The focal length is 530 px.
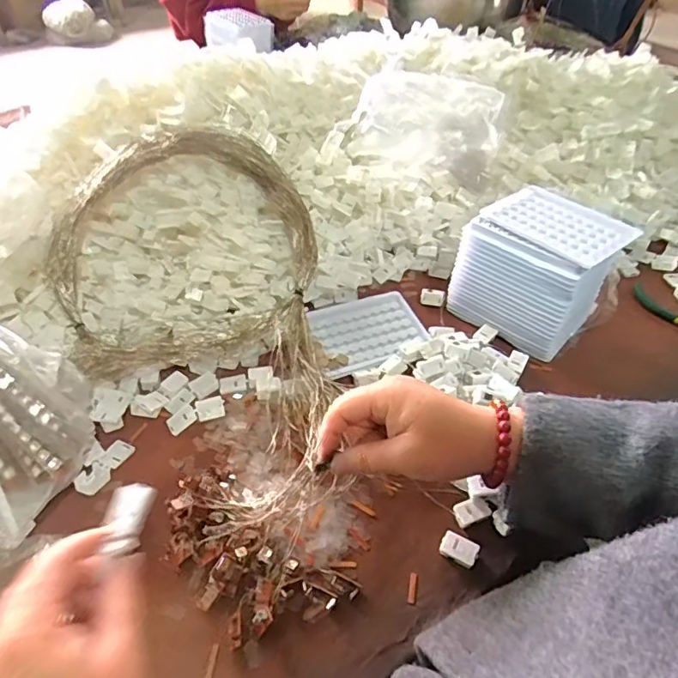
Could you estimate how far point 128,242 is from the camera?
618 mm

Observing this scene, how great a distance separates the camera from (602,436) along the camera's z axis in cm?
33.6

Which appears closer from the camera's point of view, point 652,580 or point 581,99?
point 652,580

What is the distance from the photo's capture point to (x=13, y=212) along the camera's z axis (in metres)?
0.559

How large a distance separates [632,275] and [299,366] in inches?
18.55

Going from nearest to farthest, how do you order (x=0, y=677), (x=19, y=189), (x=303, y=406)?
(x=0, y=677)
(x=303, y=406)
(x=19, y=189)

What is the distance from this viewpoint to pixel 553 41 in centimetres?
112.8

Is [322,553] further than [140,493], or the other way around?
[322,553]

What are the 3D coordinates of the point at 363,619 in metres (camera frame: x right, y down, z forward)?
(0.018, 0.202, 0.382)

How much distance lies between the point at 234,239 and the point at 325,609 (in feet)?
1.293

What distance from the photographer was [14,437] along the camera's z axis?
40.7cm

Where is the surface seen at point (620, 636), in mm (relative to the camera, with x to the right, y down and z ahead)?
(129, 137, 244)

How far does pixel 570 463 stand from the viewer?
0.326 metres

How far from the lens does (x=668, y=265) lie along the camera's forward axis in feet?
2.281

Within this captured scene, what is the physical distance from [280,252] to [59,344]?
0.831 ft

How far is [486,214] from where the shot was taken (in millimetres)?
558

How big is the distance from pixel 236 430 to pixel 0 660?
27.6 cm

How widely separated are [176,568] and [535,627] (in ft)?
0.854

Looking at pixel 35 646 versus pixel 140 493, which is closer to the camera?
pixel 35 646

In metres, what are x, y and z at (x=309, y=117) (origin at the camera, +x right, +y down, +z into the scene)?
(-0.043, -0.322, 0.771)

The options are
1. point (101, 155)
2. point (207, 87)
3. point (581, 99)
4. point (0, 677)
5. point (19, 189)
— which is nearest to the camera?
point (0, 677)

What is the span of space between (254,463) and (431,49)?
2.680 feet

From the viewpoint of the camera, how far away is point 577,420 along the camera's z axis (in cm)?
33.9
